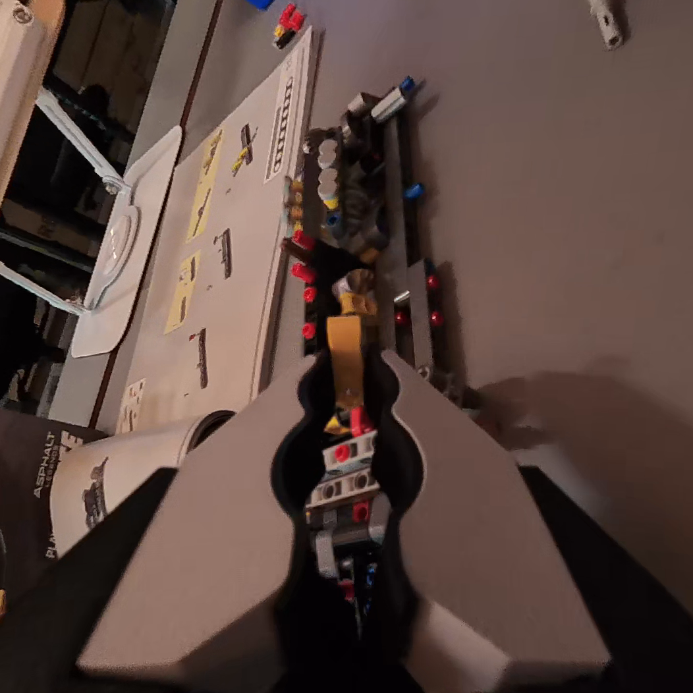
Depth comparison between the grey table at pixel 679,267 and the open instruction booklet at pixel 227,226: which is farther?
the open instruction booklet
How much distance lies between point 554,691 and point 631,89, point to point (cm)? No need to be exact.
18 cm
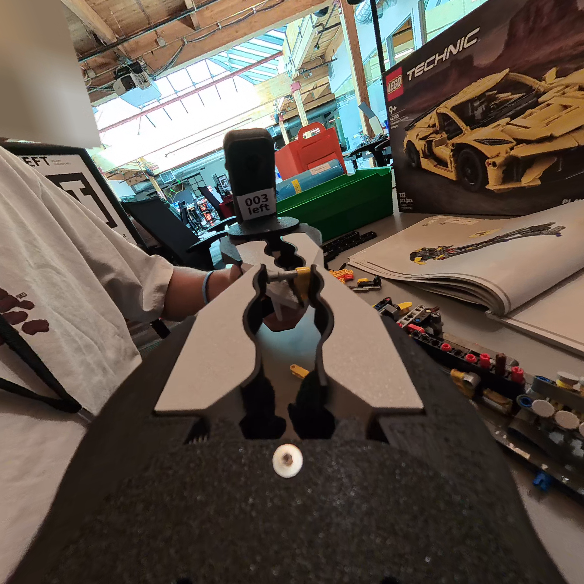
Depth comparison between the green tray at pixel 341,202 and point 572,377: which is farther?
the green tray at pixel 341,202
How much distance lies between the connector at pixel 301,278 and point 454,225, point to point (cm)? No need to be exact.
39 cm
